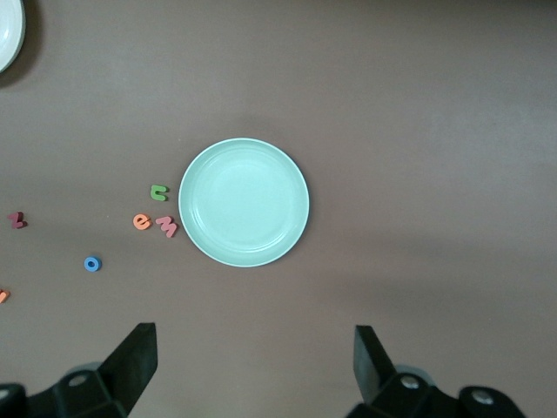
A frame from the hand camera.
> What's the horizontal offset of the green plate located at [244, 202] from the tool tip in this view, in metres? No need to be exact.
Left by 0.04 m
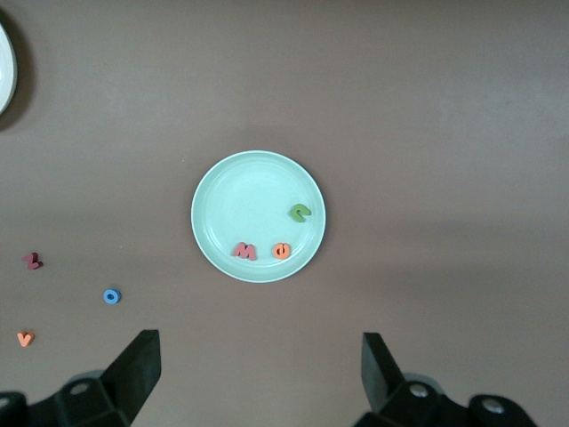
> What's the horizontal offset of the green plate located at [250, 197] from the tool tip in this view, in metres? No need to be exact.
Left by 0.04 m
